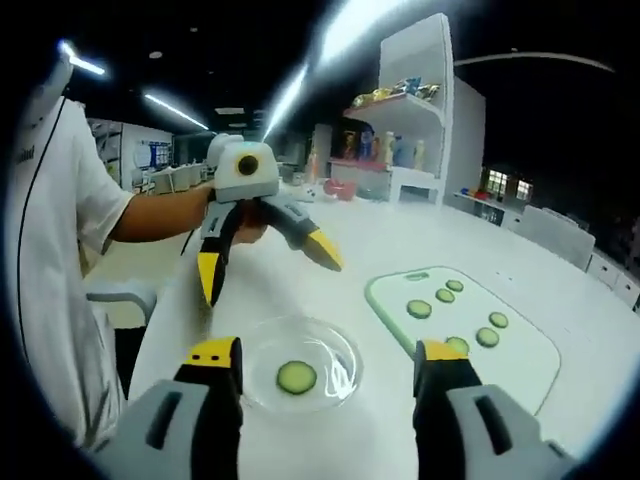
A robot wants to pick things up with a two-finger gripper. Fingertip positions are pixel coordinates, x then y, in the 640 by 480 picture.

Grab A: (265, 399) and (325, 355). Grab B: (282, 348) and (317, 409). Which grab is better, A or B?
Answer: B

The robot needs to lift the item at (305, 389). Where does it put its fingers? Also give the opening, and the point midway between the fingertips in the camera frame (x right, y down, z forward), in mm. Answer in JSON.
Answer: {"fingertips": [[285, 344], [310, 417]], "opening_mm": 78, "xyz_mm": [-29, 113, 147]}

